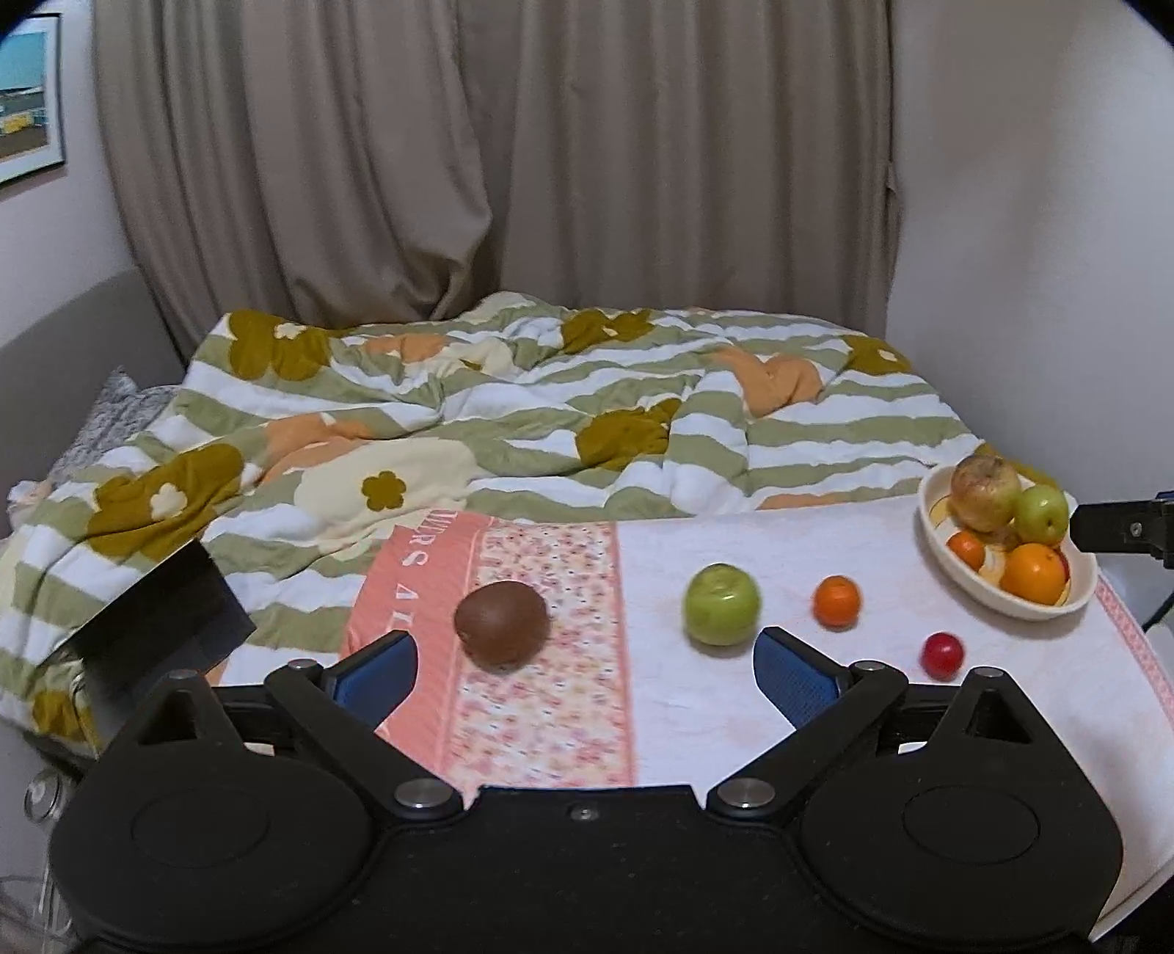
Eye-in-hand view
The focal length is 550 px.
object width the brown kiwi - 2.4 inches
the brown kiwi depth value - 13.2 inches
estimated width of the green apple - 2.0 inches
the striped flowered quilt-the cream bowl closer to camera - the cream bowl
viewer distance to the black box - 23.5 inches
